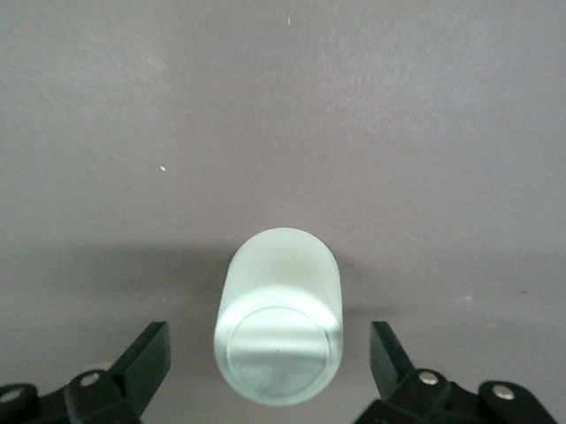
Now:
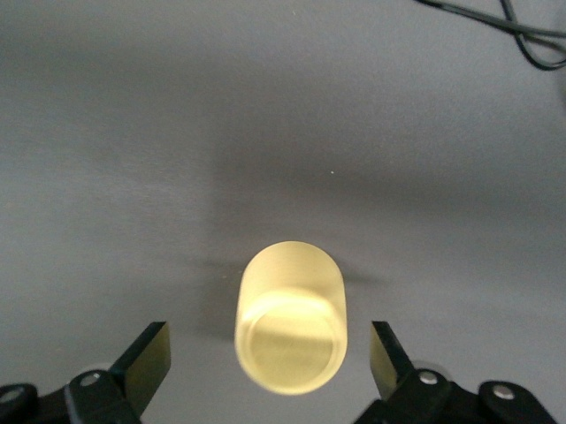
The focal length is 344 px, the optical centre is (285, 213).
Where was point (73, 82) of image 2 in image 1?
out of view
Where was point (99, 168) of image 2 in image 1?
out of view
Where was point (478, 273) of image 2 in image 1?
out of view
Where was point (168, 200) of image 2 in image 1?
out of view
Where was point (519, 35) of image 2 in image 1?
out of view
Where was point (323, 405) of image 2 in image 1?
[336, 27]
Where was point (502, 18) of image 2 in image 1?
out of view
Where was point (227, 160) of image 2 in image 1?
out of view
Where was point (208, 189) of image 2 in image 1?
out of view
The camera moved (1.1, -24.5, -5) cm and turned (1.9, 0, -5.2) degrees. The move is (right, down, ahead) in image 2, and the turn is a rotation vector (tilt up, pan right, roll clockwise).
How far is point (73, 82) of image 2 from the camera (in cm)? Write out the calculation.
Same point in image 1: out of view, so can't triangulate
Depth by eye ≈ 23.7 cm
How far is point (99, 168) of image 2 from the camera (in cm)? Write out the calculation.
Same point in image 1: out of view, so can't triangulate
Depth by eye ≈ 24.2 cm
